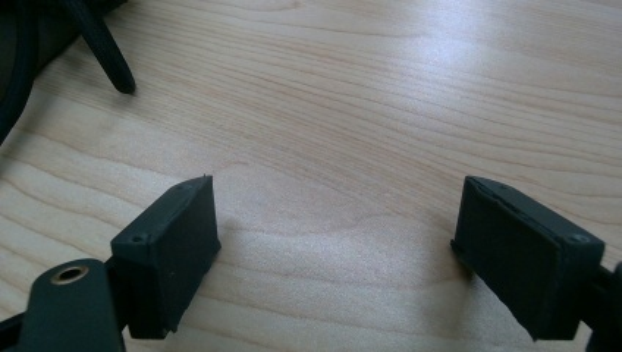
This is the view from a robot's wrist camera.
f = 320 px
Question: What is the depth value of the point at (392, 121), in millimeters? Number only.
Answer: 129

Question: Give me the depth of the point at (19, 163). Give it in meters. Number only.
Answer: 0.122

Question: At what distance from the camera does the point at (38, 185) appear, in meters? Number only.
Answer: 0.118

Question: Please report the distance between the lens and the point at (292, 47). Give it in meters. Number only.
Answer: 0.150

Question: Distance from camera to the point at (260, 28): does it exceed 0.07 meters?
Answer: yes

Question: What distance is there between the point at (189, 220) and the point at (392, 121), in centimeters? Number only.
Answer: 8.8

